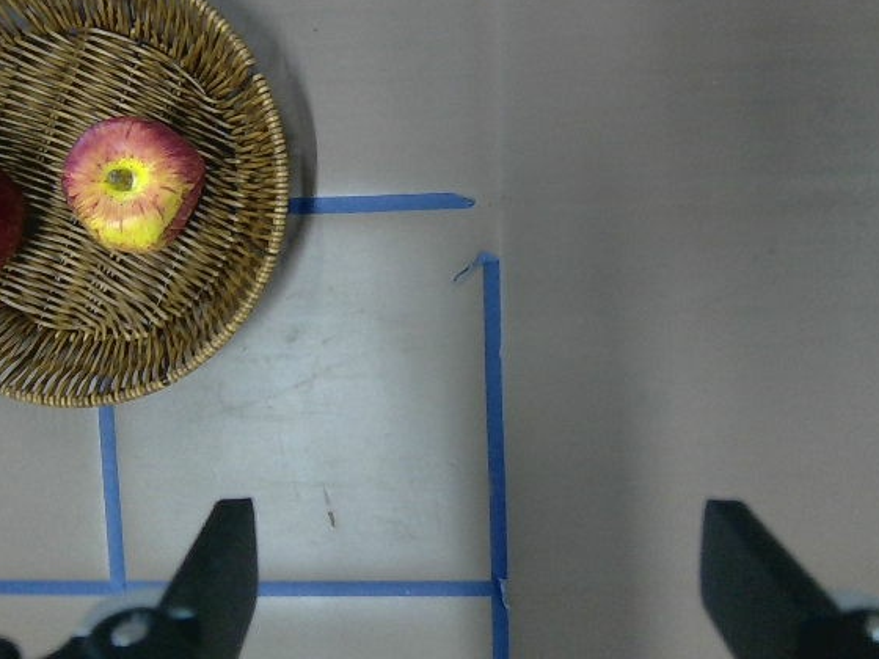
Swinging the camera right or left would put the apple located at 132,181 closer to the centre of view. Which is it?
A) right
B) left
B)
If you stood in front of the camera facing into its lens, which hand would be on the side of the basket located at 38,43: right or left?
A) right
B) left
A)
